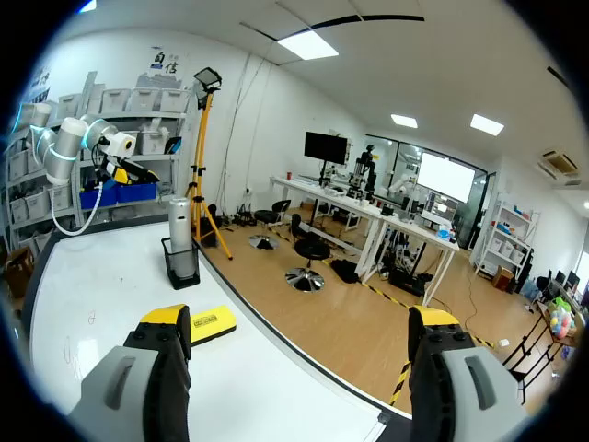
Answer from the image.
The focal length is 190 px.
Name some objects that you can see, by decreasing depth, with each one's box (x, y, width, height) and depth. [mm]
- black monitor: [304, 132, 43, 33]; 2342 mm
- black stool: [249, 200, 42, 50]; 2328 mm
- white table: [270, 177, 112, 98]; 1735 mm
- yellow tripod: [189, 91, 44, 169]; 1673 mm
- white storage bin: [141, 131, 27, 24]; 1312 mm
- white table: [362, 215, 97, 91]; 1246 mm
- white storage bin: [160, 88, 30, 24]; 1215 mm
- black metal holder: [161, 238, 40, 52]; 365 mm
- yellow case: [191, 306, 46, 40]; 273 mm

